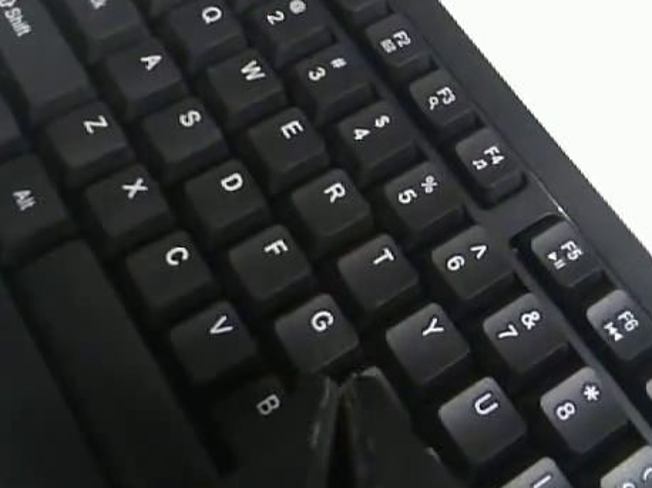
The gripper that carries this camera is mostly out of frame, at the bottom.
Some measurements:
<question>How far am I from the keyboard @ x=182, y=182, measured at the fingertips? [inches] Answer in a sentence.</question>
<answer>Right now, the keyboard @ x=182, y=182 is 2.9 inches from the gripper tips.</answer>
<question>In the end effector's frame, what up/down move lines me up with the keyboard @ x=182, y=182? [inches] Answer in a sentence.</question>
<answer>The gripper's vertical error to the keyboard @ x=182, y=182, expressed in its own frame, is 1.4 inches up.</answer>
